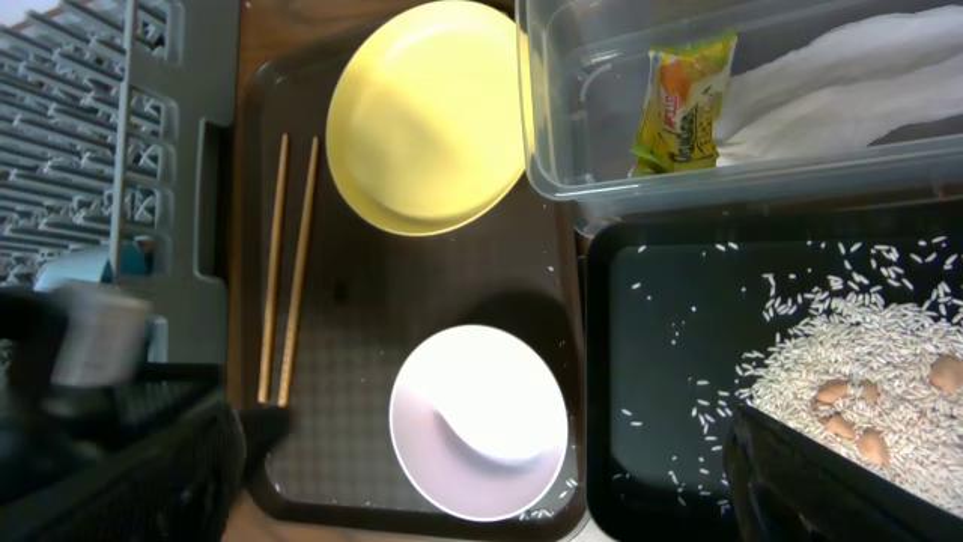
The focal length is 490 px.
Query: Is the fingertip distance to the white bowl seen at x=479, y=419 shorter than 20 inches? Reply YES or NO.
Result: YES
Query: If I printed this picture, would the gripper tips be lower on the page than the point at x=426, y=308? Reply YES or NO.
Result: YES
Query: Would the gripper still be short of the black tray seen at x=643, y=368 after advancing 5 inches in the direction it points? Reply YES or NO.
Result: YES
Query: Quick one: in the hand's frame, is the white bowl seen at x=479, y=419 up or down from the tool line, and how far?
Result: down by 6.8 inches
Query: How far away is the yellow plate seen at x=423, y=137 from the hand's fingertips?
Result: roughly 13.0 inches
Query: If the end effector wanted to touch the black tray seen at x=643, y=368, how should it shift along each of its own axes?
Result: right by 4.2 inches; down by 4.7 inches; forward by 7.5 inches
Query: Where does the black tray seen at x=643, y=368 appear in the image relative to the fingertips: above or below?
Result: above
